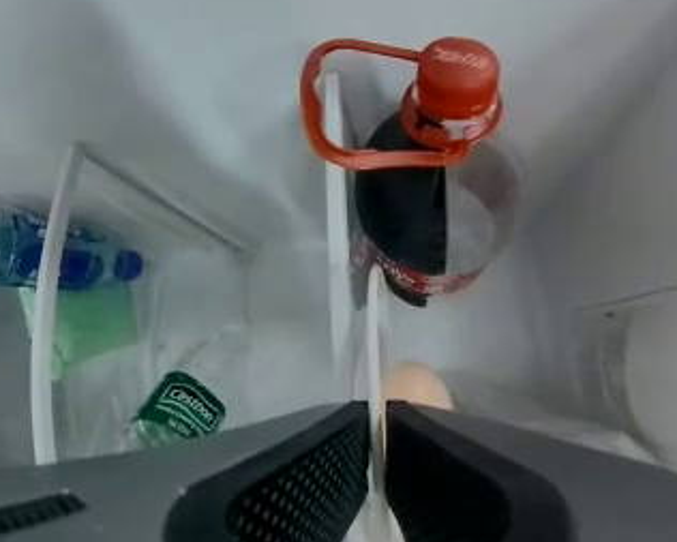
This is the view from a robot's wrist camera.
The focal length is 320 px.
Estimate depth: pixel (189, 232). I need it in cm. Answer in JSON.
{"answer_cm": 37.8}
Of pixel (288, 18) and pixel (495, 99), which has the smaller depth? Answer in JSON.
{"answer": "pixel (495, 99)"}
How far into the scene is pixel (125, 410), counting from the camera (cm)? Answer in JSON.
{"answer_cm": 41.3}
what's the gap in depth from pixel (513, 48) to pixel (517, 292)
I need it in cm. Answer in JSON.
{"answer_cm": 22.8}
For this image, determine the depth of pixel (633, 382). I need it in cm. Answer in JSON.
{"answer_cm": 17.3}
